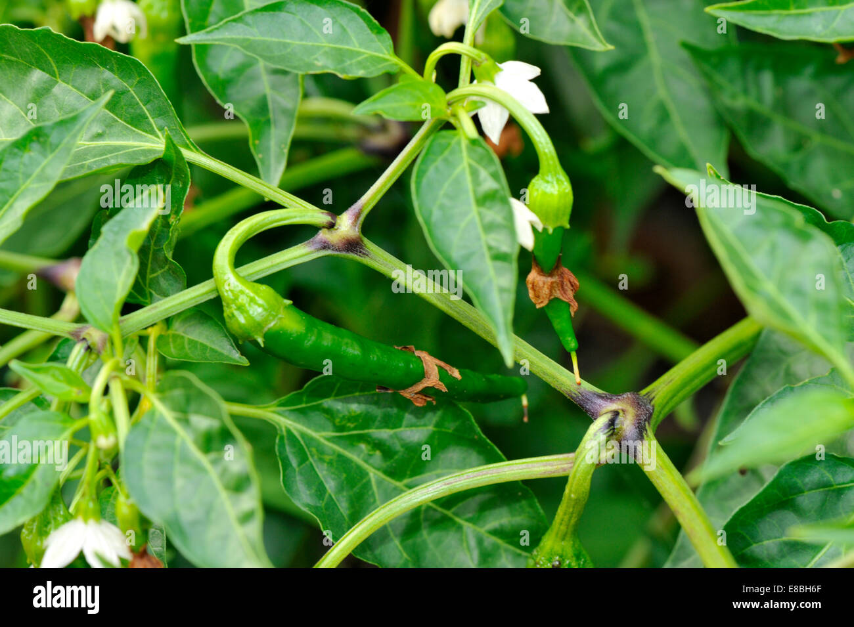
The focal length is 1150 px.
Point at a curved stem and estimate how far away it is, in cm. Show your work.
Pixel: (440, 492)
Edge pixels: (314, 566), (571, 453)
Apparent size = sqrt((571 - 314)^2 + (566 - 453)^2) = 281 px
True size: about 6.2 cm
Distance = focal length * true size / apparent size = 1150 * 6.2 / 281 = 25.4 cm
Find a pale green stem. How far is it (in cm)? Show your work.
Pixel: (475, 322)
Edge pixels: (363, 242), (600, 390)
Apparent size = sqrt((600 - 363)^2 + (390 - 242)^2) = 279 px
True size: about 6.3 cm
Distance = focal length * true size / apparent size = 1150 * 6.3 / 279 = 26.0 cm
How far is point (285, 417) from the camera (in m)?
0.280
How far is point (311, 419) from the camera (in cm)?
27.8
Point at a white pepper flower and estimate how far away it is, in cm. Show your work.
Pixel: (86, 541)
Edge pixels: (44, 547), (125, 541)
Apparent size = sqrt((125 - 44)^2 + (547 - 541)^2) = 81 px
True size: about 1.6 cm
Distance = focal length * true size / apparent size = 1150 * 1.6 / 81 = 22.7 cm
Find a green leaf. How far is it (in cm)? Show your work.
Pixel: (395, 461)
Edge pixels: (272, 410), (533, 545)
Apparent size = sqrt((533 - 272)^2 + (545 - 410)^2) = 294 px
True size: about 7.0 cm
Distance = focal length * true size / apparent size = 1150 * 7.0 / 294 = 27.4 cm
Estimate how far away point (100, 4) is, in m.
0.318
